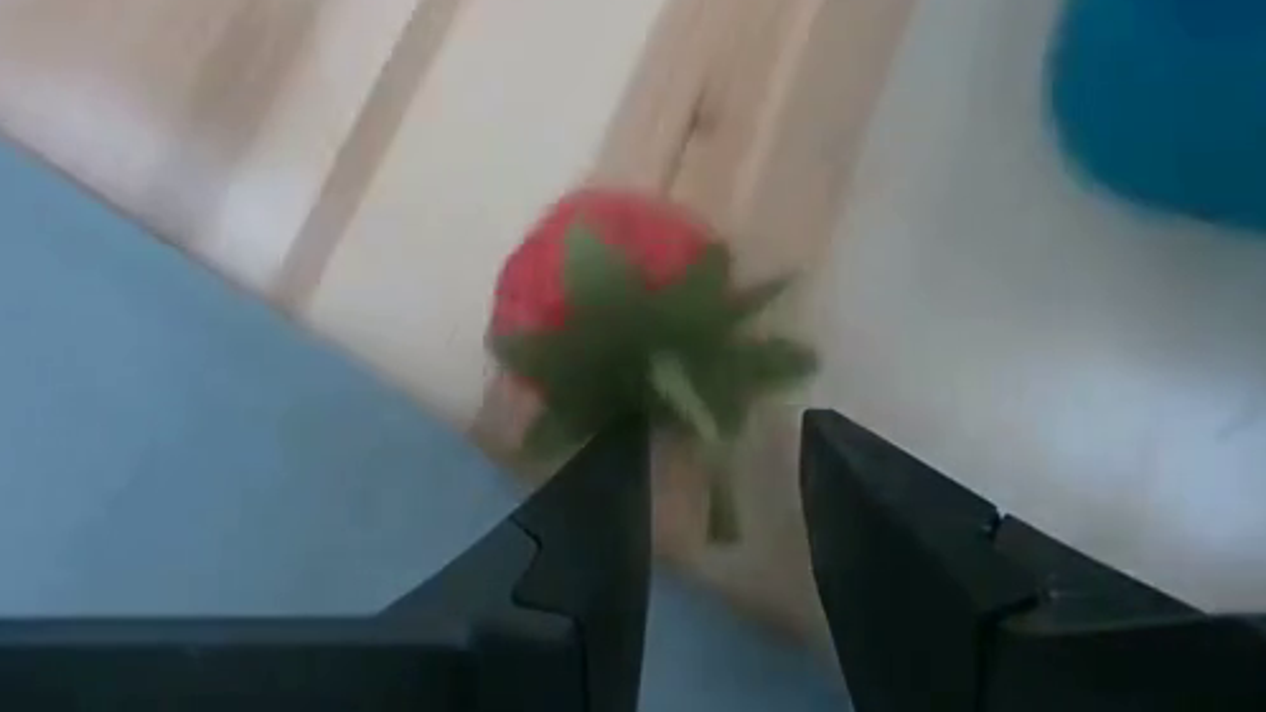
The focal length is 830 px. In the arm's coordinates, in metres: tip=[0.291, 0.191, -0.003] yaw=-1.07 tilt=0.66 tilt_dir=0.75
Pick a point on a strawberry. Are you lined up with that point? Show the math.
Strawberry: pixel (606, 308)
Spot straight below the gripper: (733, 444)
Gap right in the image ≈ -0.018 m
Gap up in the image ≈ 0.020 m
Image right, in the arm's axes = (cos(yaw), sin(yaw)) = (cos(-1.07), sin(-1.07)) = (0.480, -0.877)
Image up, in the arm's axes = (-sin(yaw), cos(yaw)) = (0.877, 0.480)
Move = gap right · image right + gap up · image up = -0.018 · (0.480, -0.877) + 0.020 · (0.877, 0.480) = (0.009, 0.025) m
Goal = tip + move = (0.291, 0.191) + (0.009, 0.025) = (0.300, 0.216) m
Length of the move = √(0.009² + 0.025²) = 0.027 m
Lined up (within 0.02 m)? 0.027 ≥ 0.02, so no
